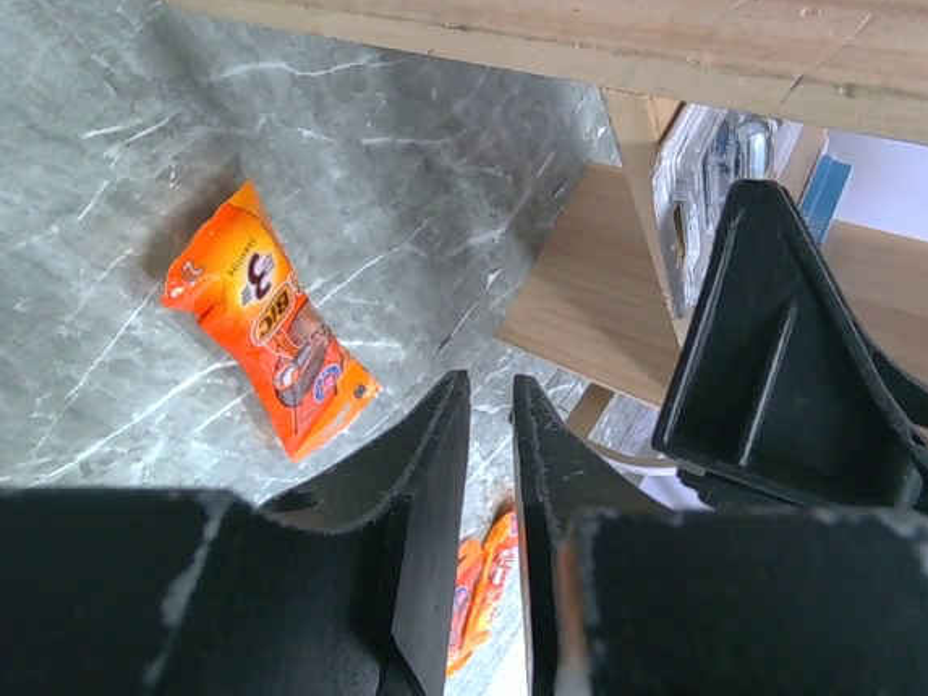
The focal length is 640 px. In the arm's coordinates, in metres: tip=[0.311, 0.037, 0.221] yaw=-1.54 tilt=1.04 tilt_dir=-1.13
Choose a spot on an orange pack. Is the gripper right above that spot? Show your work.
Orange pack: pixel (232, 275)
Spot straight below the gripper: (54, 206)
Offset right in the picture ≈ 0.047 m
Offset up in the picture ≈ -0.040 m
Picture right, in the arm's axes = (cos(yaw), sin(yaw)) = (cos(-1.54), sin(-1.54)) = (0.031, -1.000)
Picture up, in the arm's axes = (-sin(yaw), cos(yaw)) = (1.000, 0.031)
Move = offset right × picture right + offset up × picture up = 0.047 × (0.031, -1.000) + (-0.040) × (1.000, 0.031) = (-0.039, -0.048) m
Goal = tip + move = (0.311, 0.037) + (-0.039, -0.048) = (0.272, -0.011) m
Distance to move = √((-0.039)² + (-0.048)²) = 0.062 m
Lined up (within 0.02 m)? 0.062 ≥ 0.02, so no
